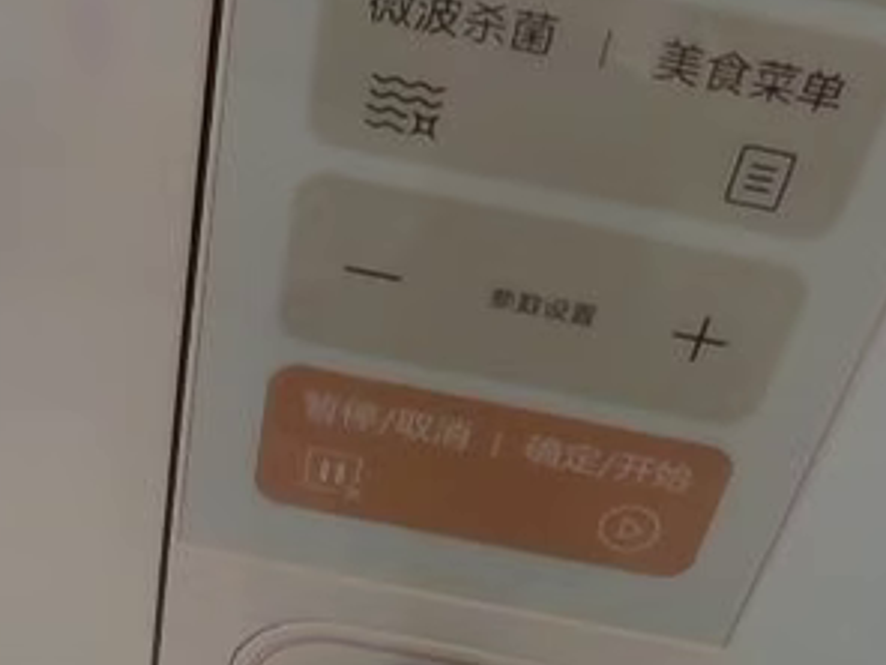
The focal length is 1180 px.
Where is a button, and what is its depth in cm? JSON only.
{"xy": [447, 286], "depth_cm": 13.7}
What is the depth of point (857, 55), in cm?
11.8
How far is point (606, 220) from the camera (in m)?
0.130
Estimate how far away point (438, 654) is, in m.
0.169
